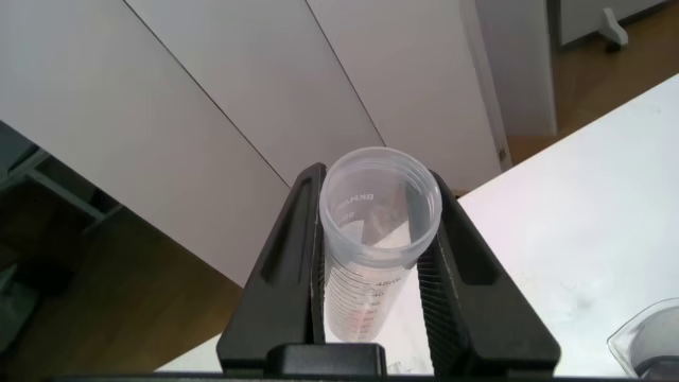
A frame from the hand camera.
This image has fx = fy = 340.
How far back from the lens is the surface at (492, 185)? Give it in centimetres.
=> About 41.3 centimetres.
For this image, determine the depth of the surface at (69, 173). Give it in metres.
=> About 2.903 metres.
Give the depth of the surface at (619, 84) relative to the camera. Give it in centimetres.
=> About 125.3 centimetres.
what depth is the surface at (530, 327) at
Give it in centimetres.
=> About 6.8 centimetres.
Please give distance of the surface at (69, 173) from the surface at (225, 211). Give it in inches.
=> About 100.9 inches.
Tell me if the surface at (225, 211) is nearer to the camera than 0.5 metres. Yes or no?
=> No.
